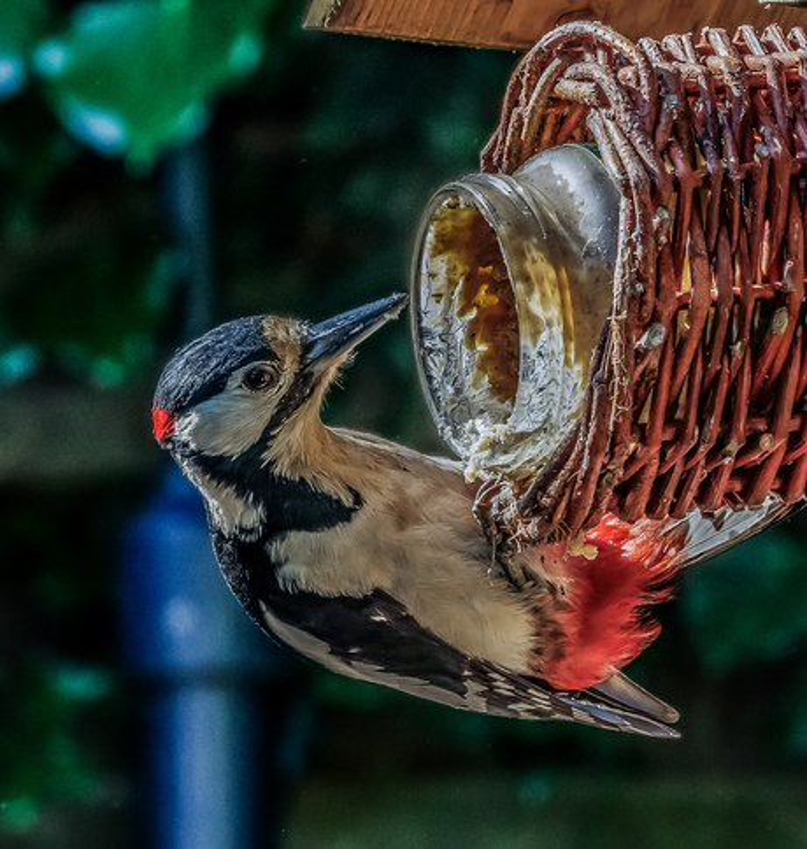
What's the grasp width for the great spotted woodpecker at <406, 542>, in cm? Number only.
6.0

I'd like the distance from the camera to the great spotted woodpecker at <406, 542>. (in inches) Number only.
16.7

